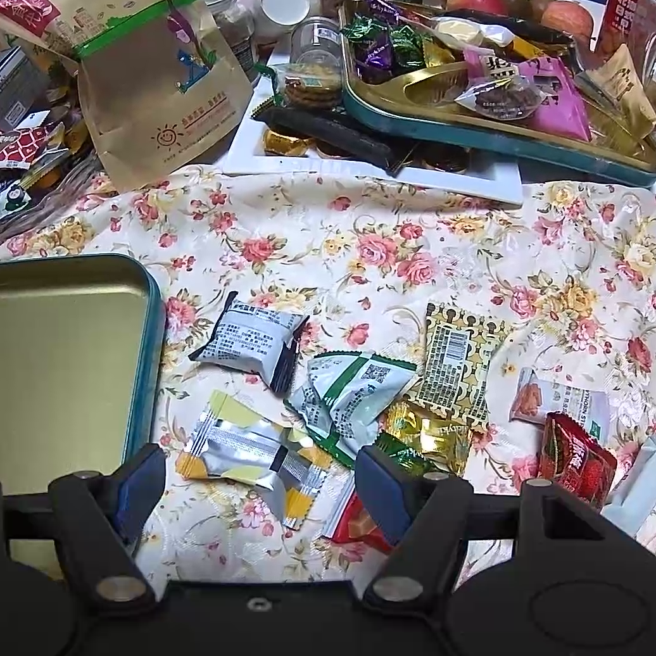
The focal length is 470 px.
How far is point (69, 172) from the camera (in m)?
0.34
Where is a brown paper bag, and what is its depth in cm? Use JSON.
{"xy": [137, 50], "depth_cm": 28.6}
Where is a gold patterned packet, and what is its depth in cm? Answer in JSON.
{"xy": [456, 366], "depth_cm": 23.5}
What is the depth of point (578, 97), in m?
0.27
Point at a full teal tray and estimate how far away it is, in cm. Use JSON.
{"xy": [504, 132], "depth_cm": 27.7}
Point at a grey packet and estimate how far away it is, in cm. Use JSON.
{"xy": [251, 344], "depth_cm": 25.2}
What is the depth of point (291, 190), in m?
0.30
